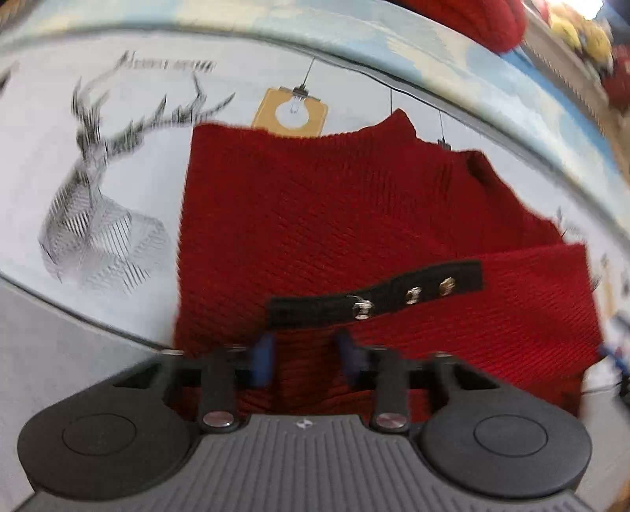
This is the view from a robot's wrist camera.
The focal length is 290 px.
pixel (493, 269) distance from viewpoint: 18.5 cm
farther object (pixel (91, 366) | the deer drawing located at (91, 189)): the deer drawing located at (91, 189)
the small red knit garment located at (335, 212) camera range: 18.6 cm
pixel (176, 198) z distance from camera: 19.1 cm
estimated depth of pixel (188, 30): 24.6 cm
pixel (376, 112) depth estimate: 26.3 cm
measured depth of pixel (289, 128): 23.0 cm
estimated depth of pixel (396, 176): 22.7 cm
